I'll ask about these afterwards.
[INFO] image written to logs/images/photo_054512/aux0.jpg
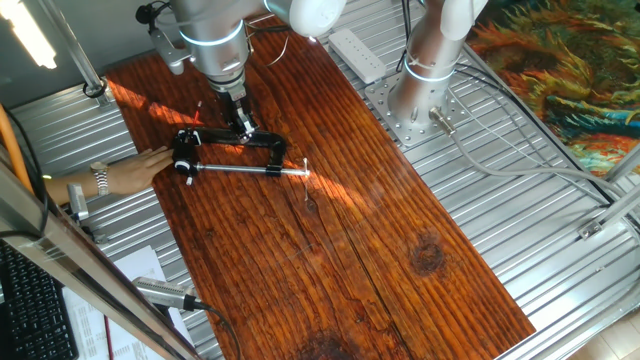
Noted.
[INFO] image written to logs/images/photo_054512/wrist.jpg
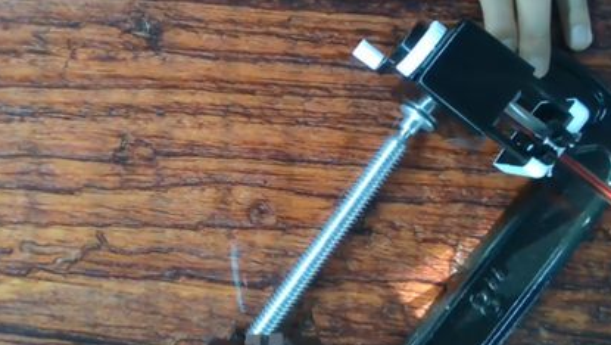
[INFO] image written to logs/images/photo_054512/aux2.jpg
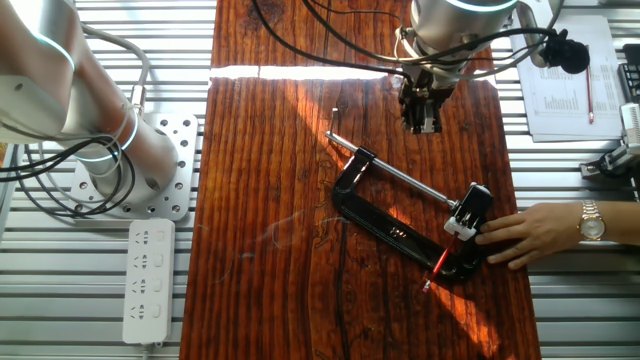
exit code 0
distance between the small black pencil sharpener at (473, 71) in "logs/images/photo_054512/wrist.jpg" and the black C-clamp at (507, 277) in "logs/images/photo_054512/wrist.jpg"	0.135 m.
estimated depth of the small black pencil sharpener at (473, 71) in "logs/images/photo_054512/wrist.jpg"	0.334 m.
